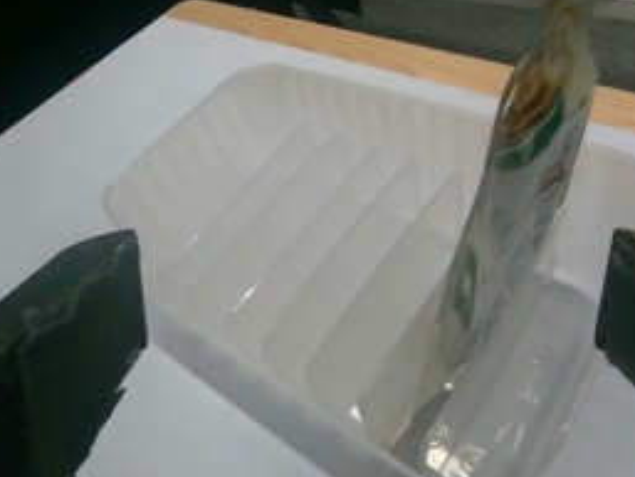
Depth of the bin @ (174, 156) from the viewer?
301 millimeters
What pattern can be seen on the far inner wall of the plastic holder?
It has a row of repeated slanted ridges or stripes.
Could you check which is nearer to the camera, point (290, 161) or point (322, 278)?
point (322, 278)
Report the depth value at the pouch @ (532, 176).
179 millimeters
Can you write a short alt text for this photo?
Open gripper jaws above a translucent plastic organizer with a shiny packet standing in one of its slots.
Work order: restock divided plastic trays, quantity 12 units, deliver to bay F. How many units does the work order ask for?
12 units
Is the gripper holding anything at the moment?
No, its dark jaws are open and not gripping anything.
